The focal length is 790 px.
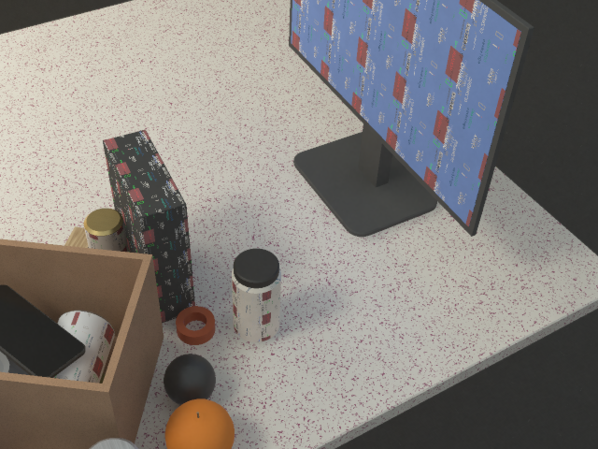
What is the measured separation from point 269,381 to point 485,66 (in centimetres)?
48.8

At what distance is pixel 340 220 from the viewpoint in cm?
126.8

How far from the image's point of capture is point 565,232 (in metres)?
1.28

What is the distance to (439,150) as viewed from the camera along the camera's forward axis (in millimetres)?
1099

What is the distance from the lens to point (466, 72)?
989 millimetres

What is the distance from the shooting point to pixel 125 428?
3.067ft

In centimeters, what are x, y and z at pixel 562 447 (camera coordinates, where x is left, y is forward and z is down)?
(-57.7, 175.4, 48.9)

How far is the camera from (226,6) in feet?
5.68

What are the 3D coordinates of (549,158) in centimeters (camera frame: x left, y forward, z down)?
(-76.9, 244.7, -20.2)

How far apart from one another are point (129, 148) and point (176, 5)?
2.526 ft

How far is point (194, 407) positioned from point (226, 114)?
668 mm

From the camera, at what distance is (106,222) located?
1.07 meters

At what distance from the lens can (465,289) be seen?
3.893 feet

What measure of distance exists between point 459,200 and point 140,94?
68.8cm

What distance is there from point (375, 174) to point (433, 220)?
4.74 inches

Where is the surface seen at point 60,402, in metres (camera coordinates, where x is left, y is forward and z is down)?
(0.262, 0.869, 0.195)

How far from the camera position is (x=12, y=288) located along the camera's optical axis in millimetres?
1046
